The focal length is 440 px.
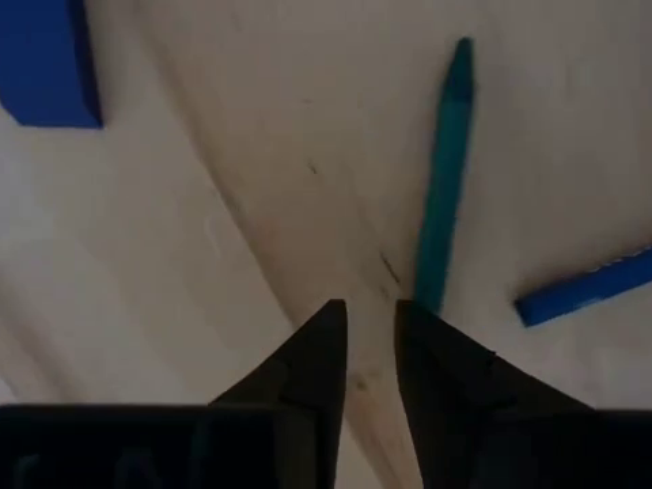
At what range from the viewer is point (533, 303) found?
4.34 inches

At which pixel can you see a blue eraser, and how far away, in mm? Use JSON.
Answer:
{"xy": [38, 61], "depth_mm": 99}

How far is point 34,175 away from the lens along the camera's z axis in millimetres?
115

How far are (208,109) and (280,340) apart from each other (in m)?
0.064

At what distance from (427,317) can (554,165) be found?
0.049 metres

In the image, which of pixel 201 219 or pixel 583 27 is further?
pixel 201 219

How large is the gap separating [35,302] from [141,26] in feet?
0.268

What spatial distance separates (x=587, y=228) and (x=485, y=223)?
2.5cm

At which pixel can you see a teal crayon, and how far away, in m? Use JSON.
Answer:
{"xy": [443, 178], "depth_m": 0.102}

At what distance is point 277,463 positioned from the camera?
36 millimetres

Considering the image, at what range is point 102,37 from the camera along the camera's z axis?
0.337 feet

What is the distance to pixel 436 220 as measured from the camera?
10.5 centimetres

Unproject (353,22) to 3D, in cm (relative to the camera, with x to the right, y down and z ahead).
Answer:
(0.6, -4.9, 9.7)

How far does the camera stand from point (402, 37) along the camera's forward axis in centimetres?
9.7

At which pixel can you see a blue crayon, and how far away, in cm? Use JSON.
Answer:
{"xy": [648, 265], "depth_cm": 10.2}

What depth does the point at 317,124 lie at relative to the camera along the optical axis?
0.344 ft

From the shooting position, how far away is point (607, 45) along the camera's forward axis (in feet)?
0.309

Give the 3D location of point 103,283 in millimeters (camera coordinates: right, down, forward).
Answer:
(-61, 11, 123)
